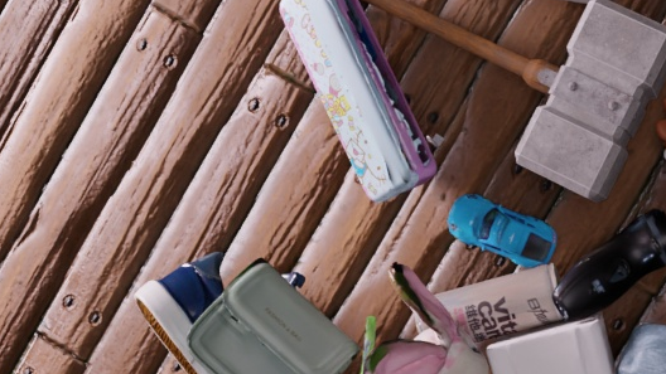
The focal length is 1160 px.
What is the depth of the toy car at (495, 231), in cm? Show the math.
Edge pixels: (449, 211), (553, 252)
True span ≈ 10.5 cm
Apparent span = √((553 − 449)² + (252 − 211)²) = 112 px
Distance from the camera = focal length × true span / apparent span = 1160 × 10.5 / 112 = 108.8 cm
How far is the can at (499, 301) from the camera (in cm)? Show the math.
Edge pixels: (435, 298), (554, 264)
True span ≈ 11.4 cm
Apparent span = √((554 − 435)² + (298 − 264)²) = 124 px
Distance from the camera = focal length × true span / apparent span = 1160 × 11.4 / 124 = 106.6 cm
